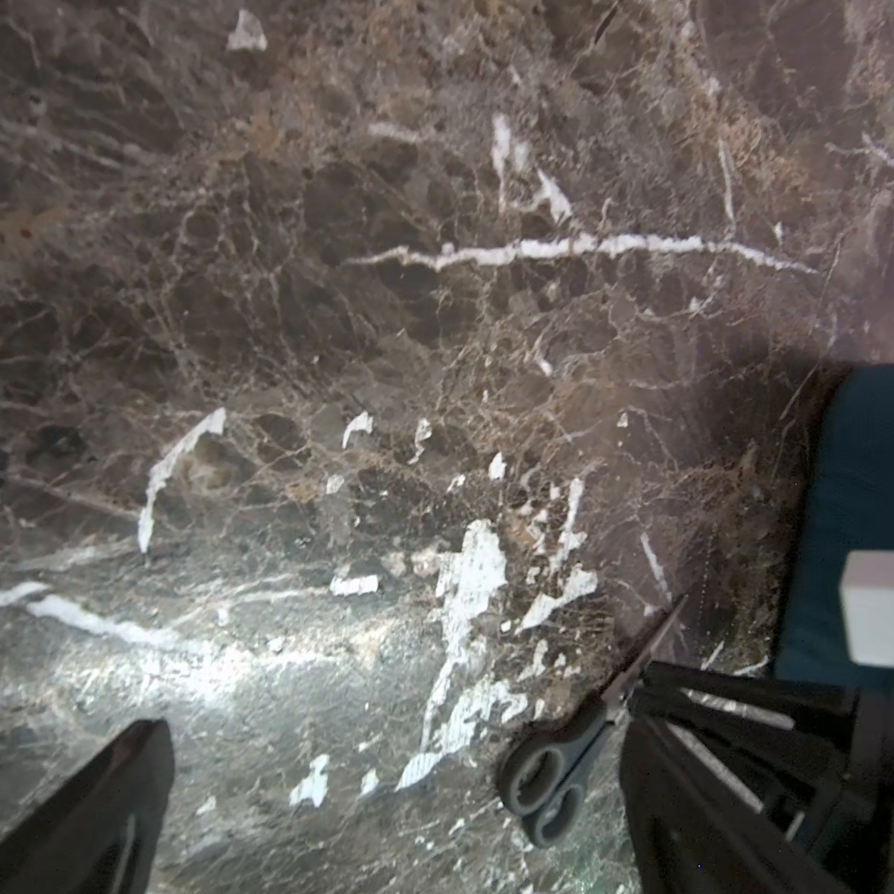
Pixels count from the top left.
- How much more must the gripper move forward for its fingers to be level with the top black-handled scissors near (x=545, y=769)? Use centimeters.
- 8.8 cm
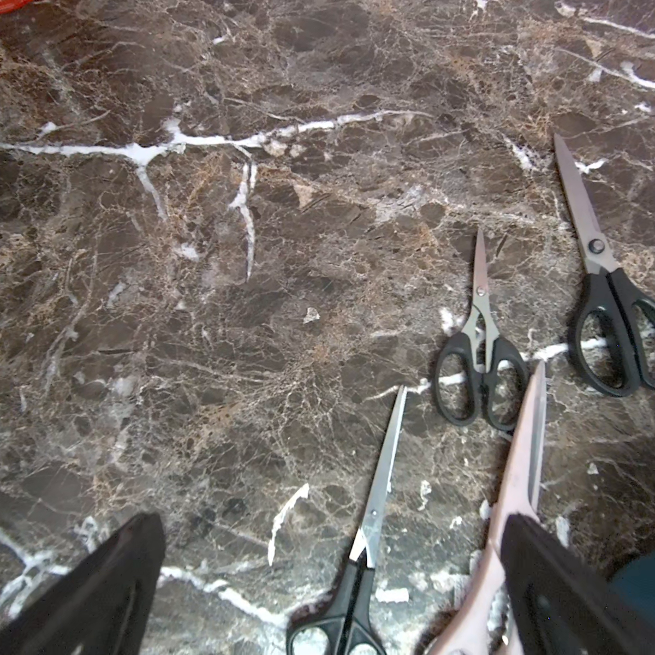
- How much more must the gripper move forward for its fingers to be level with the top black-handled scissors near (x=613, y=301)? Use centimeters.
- 15.0 cm
